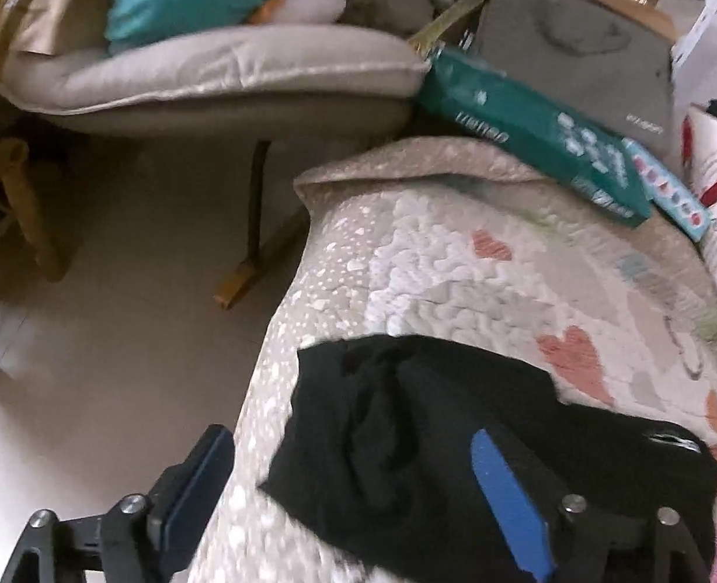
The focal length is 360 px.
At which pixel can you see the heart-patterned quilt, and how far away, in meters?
[472, 288], 0.267 meters

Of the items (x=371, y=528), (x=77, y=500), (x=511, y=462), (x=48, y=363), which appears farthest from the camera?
(x=48, y=363)

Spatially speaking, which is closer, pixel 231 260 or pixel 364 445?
pixel 364 445

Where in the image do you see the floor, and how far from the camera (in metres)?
[121, 316], 0.508 metres

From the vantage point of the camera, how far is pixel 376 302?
248mm

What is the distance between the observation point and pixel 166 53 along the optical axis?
247 millimetres

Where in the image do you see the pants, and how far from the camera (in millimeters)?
(414,453), 173 millimeters

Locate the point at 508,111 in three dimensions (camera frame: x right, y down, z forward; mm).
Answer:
(164, -203, 337)

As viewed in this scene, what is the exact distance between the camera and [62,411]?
386 millimetres

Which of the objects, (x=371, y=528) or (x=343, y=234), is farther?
(x=343, y=234)

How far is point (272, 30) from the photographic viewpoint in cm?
26.0

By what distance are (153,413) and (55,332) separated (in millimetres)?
251

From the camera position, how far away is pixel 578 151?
334 millimetres

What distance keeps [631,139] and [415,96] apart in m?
0.38

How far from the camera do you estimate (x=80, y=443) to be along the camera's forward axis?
372mm

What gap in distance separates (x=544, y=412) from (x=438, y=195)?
0.733ft

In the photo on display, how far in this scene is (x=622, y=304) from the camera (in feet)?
1.12

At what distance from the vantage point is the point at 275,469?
6.80 inches

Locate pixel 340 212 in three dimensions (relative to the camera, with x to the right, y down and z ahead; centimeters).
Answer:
(-1.7, -7.4, 32.8)

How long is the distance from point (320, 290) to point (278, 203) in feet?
1.68
